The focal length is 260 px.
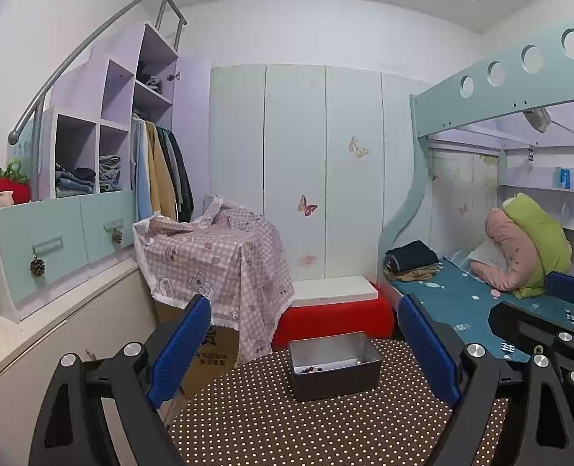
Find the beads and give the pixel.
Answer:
(312, 369)

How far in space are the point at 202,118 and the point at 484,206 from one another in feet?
7.288

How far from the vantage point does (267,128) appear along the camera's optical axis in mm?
1563

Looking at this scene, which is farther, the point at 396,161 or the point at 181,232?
the point at 396,161

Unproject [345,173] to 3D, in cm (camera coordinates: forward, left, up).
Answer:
(163.1, -38.0, 38.7)

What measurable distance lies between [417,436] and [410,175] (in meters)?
1.690

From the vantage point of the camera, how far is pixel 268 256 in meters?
1.301

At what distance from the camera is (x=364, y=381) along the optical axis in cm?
36.3

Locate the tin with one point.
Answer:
(333, 365)

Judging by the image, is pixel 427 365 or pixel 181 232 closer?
pixel 427 365

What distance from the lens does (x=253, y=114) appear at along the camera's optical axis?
1.541 meters

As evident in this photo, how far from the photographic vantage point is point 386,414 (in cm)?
30.6

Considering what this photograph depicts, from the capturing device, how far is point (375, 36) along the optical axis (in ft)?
4.694

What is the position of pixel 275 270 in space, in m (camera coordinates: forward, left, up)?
(1.361, 0.061, -0.200)

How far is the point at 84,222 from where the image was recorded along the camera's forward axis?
0.703m

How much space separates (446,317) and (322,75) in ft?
5.337

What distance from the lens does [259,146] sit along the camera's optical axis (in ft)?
5.197

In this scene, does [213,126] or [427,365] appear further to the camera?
[213,126]

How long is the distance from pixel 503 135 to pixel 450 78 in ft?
1.883
